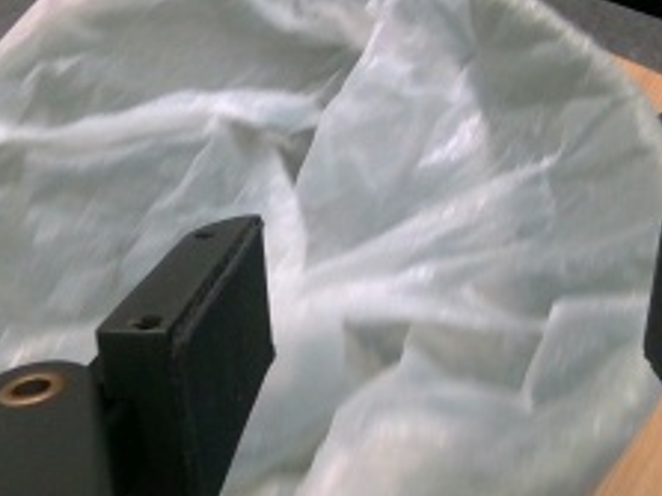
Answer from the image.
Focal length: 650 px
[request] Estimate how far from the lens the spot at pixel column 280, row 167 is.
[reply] 9.5 inches
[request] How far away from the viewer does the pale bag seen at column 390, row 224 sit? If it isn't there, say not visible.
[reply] 8.8 inches
